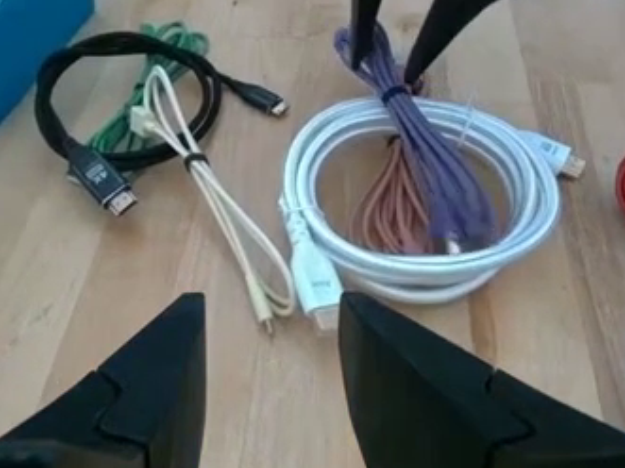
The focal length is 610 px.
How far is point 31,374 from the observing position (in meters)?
0.264

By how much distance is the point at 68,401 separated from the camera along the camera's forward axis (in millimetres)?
65

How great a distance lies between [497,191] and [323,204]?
0.295 ft

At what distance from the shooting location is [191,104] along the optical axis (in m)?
0.383

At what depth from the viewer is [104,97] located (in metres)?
0.388

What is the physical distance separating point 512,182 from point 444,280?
0.072 meters

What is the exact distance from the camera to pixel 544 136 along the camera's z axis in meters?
0.342

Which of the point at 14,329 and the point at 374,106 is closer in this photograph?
the point at 14,329

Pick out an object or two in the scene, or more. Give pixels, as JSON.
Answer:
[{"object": "white coiled cable", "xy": [420, 270]}]

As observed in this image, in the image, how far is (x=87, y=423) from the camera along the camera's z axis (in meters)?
0.060

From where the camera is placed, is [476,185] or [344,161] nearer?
[476,185]

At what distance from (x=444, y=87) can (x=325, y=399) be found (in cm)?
21.9

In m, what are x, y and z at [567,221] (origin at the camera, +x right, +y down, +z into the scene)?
(0.124, -0.007, 0.326)

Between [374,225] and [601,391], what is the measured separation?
0.118 metres

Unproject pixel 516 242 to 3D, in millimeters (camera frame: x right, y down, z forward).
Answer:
(88, 3, 287)

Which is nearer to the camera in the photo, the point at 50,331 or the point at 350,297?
the point at 350,297

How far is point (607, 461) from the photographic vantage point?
0.159ft

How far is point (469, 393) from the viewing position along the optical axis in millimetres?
73
